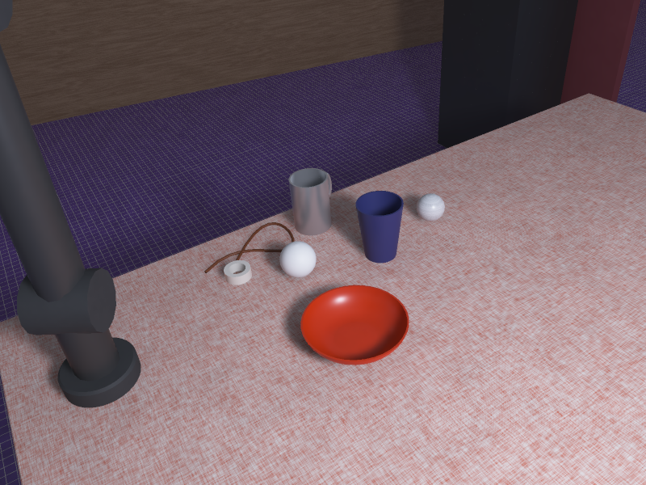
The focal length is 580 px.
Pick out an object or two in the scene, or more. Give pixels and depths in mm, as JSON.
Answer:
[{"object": "cup", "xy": [379, 227], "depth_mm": 1030}, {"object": "ball", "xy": [430, 207], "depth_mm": 1150}, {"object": "mug", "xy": [311, 200], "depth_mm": 1130}]

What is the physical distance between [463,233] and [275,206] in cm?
147.5

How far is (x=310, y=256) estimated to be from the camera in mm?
1040

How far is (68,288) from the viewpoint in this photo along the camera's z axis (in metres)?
0.77

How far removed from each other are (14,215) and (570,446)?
0.76 metres

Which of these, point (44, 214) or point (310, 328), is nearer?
point (44, 214)

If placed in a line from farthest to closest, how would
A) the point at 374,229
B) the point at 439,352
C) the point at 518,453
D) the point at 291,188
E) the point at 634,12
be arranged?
the point at 634,12, the point at 291,188, the point at 374,229, the point at 439,352, the point at 518,453

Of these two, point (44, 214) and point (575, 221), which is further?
point (575, 221)

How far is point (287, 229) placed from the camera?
119.4 centimetres

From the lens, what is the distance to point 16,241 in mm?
721

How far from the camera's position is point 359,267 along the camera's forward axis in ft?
3.56

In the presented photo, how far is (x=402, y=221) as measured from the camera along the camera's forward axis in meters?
1.20

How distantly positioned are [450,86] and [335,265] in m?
1.82

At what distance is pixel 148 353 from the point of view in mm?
947

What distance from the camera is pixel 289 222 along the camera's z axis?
4.014 ft

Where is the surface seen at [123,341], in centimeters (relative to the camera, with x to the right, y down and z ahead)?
(-32.0, 15.8, 92.4)

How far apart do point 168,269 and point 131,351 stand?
9.79 inches

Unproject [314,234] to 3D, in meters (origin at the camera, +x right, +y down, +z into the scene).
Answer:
(-0.017, -0.016, 1.179)
